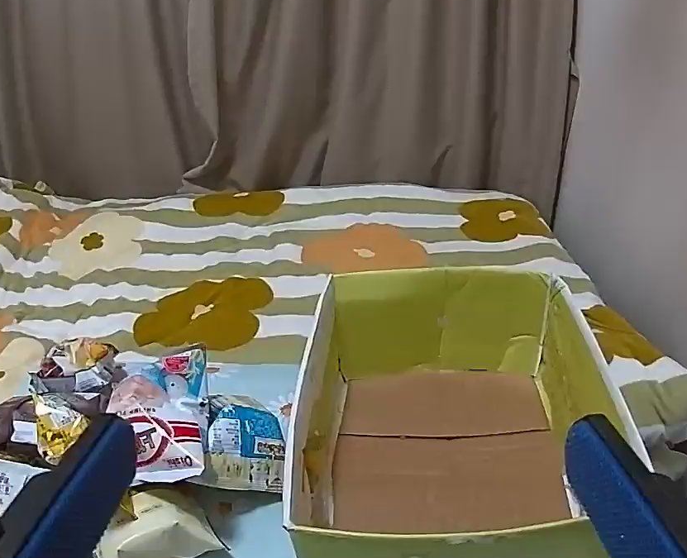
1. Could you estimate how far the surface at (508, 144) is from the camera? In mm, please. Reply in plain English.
The range from the camera to the surface at (508, 144) is 1536mm.
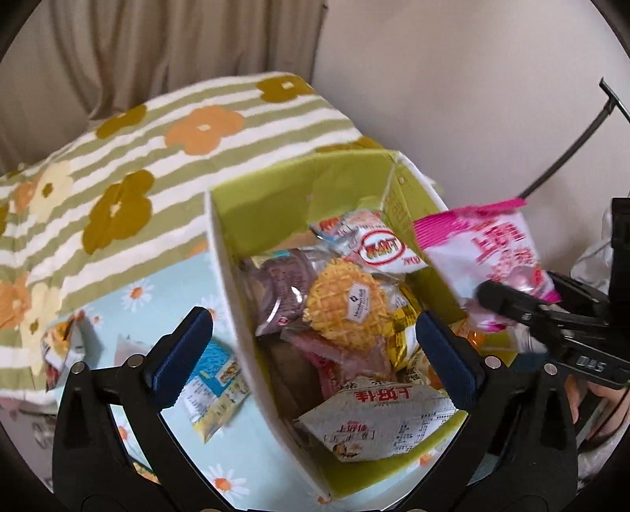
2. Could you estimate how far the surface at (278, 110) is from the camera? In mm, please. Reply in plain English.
The range from the camera to the surface at (278, 110) is 803mm.
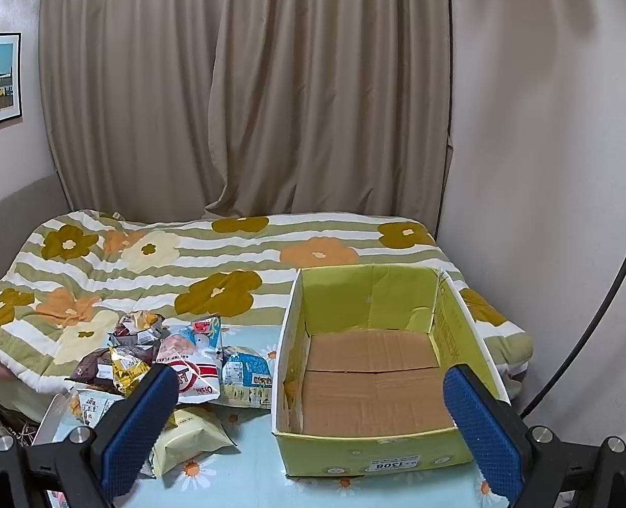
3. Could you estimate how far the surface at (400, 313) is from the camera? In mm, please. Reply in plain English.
The range from the camera to the surface at (400, 313) is 543mm.
